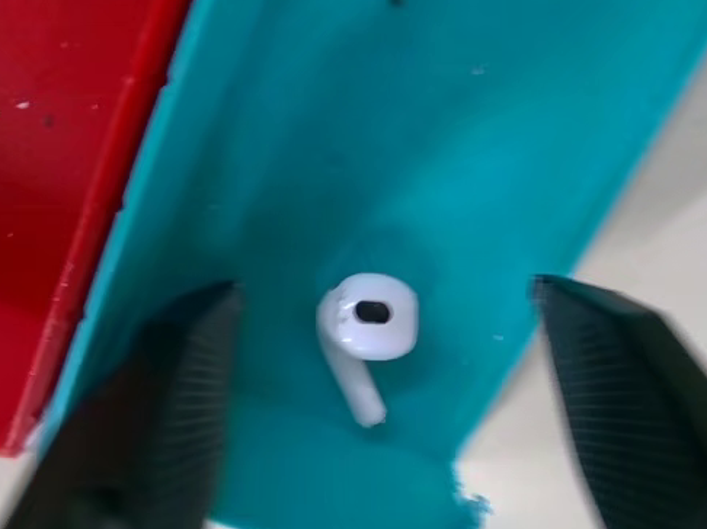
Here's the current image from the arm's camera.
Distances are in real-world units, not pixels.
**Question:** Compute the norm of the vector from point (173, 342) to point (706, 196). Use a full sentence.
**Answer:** The direct distance between point (173, 342) and point (706, 196) works out to 10.7 cm.

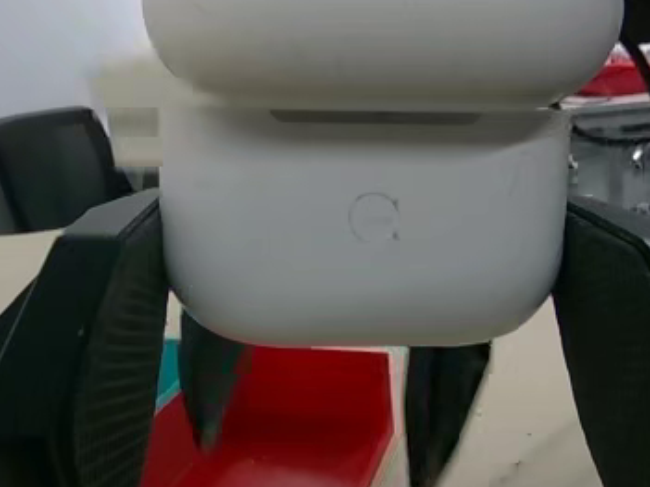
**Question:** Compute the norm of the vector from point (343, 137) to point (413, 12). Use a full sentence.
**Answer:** The direct distance between point (343, 137) and point (413, 12) works out to 1.8 cm.

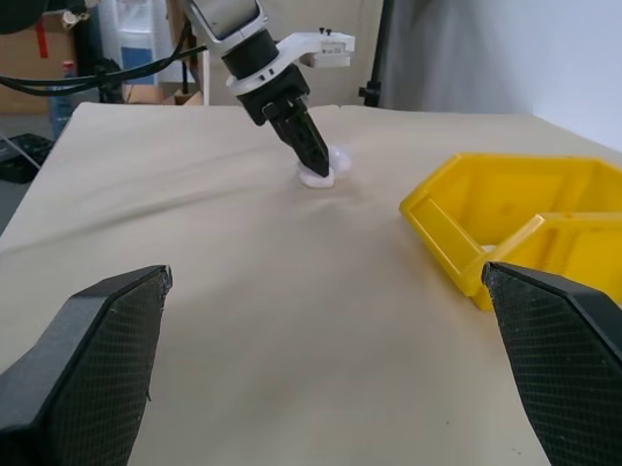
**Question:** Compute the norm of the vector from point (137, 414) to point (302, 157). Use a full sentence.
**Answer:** The direct distance between point (137, 414) and point (302, 157) works out to 38.8 cm.

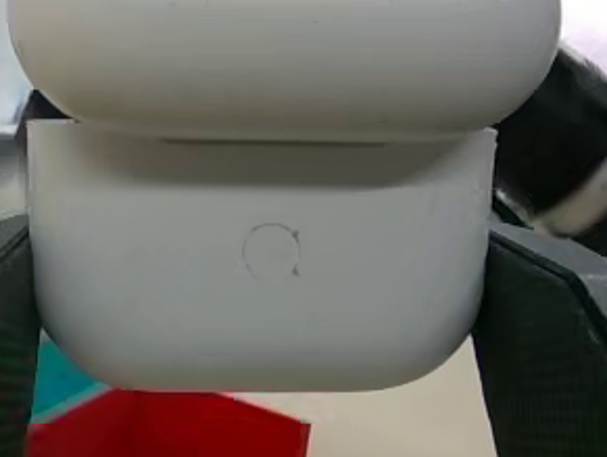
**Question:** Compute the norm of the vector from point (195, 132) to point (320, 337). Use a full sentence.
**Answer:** The direct distance between point (195, 132) and point (320, 337) works out to 2.6 cm.

